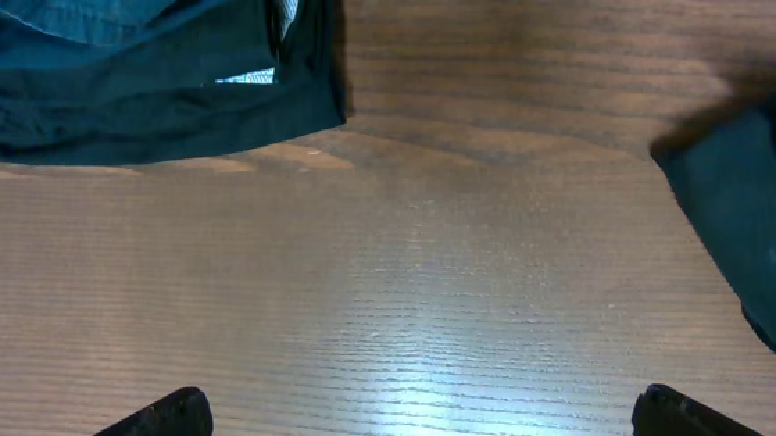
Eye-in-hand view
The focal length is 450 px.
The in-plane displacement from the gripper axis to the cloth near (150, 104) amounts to 0.157 m left and 0.035 m up.
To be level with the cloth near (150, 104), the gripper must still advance 0.195 m.
